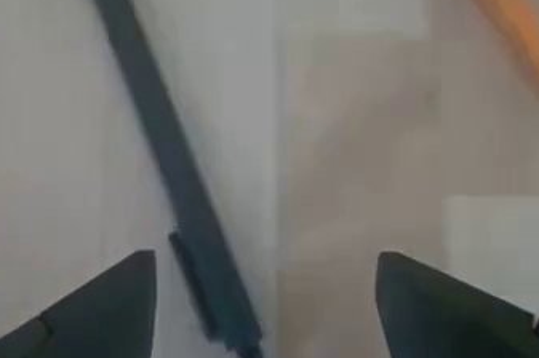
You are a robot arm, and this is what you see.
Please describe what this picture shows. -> The picture is a blurry view of a dark pen with a clip on a pale surface, with two dark gripper fingers at the bottom and part of an orange object in the upper right corner.
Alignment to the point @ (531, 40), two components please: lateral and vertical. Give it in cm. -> 8.7 to the right and 4.6 up
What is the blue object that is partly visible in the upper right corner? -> The object there is orange, not blue.
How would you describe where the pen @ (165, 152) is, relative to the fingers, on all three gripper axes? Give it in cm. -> 2.3 to the left, 1.9 up and 3.8 forward
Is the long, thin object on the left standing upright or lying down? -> It is lying down on the surface.
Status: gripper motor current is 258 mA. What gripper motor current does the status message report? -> The reported gripper motor current is 258 mA.
